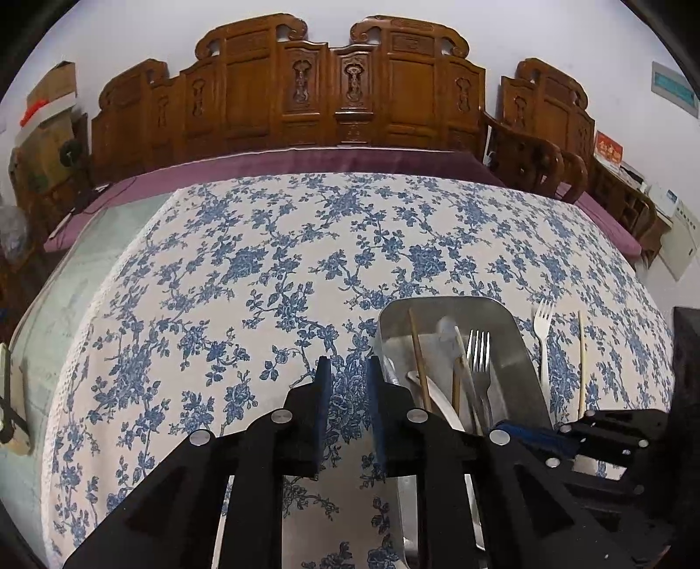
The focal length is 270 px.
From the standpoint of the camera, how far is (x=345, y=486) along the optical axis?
16.2 cm

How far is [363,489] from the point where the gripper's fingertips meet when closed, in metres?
0.111

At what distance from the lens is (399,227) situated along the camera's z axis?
379mm

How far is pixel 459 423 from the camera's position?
0.174 meters

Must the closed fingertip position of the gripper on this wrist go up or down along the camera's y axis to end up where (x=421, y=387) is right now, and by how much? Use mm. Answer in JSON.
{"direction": "down", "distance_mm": 36}

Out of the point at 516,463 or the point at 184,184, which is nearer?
the point at 516,463

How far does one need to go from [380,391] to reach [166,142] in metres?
1.450

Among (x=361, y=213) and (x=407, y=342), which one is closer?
(x=407, y=342)

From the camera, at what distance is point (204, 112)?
866mm

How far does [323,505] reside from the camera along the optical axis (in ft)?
0.497

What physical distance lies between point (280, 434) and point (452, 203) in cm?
47.7

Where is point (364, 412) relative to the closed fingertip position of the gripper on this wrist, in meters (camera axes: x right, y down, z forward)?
(0.012, 0.057, 0.073)

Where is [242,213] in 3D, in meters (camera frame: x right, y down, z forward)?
(-0.175, -0.138, 0.401)

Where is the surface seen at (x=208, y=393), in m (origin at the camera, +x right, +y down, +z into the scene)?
(-0.126, 0.085, 0.205)

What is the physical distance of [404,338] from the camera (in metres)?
0.249

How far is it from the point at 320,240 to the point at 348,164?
24.05 inches

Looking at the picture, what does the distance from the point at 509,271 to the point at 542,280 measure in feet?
0.193

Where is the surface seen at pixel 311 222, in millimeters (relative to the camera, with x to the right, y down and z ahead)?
(-56, -111, 383)

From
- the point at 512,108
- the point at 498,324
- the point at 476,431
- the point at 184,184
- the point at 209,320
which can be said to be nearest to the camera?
the point at 476,431

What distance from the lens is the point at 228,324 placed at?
25.6cm

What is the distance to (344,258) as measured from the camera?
32.7 cm

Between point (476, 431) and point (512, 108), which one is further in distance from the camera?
point (512, 108)

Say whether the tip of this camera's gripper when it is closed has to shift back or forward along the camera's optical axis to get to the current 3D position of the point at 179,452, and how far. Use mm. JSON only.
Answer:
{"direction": "back", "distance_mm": 72}

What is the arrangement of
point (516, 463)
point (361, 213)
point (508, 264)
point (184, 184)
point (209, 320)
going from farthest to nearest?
point (184, 184) → point (361, 213) → point (508, 264) → point (209, 320) → point (516, 463)

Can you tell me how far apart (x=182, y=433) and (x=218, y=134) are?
1220 mm

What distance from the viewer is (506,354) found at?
8.18 inches

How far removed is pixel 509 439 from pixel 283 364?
0.200 metres
